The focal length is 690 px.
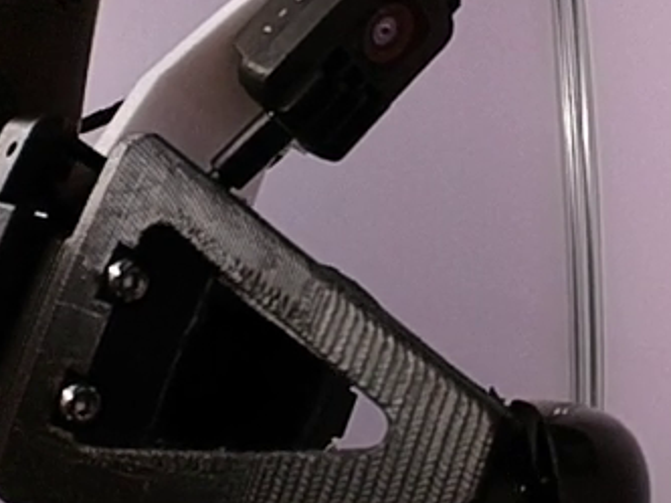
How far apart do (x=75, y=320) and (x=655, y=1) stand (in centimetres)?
75.4

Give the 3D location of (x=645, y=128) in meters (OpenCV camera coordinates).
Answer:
(0.343, -0.142, 0.706)

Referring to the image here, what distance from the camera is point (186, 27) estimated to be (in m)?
0.671

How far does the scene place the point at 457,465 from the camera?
0.261ft

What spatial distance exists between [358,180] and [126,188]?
2.059 ft

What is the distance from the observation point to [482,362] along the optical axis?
0.768m

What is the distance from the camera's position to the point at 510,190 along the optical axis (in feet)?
2.572

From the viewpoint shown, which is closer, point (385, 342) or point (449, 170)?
point (385, 342)

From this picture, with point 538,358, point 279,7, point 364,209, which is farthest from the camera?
point 538,358

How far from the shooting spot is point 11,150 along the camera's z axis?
0.116m

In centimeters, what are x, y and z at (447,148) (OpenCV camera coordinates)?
(12.5, -11.6, 76.0)

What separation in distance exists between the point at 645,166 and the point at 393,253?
0.301 m

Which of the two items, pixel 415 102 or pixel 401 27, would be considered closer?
pixel 401 27

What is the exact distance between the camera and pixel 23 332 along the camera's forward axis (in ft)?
0.344

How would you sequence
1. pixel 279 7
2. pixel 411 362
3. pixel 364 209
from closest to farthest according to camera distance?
pixel 411 362
pixel 279 7
pixel 364 209

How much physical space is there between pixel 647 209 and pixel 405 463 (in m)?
0.718

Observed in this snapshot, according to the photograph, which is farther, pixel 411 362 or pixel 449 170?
pixel 449 170

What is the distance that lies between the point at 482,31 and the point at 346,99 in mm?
688

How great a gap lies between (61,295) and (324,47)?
74mm

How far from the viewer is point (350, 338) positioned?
0.090m

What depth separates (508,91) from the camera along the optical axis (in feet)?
2.580

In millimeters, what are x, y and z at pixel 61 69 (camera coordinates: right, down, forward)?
(-78, -51, 180)

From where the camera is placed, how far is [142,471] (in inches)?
3.65
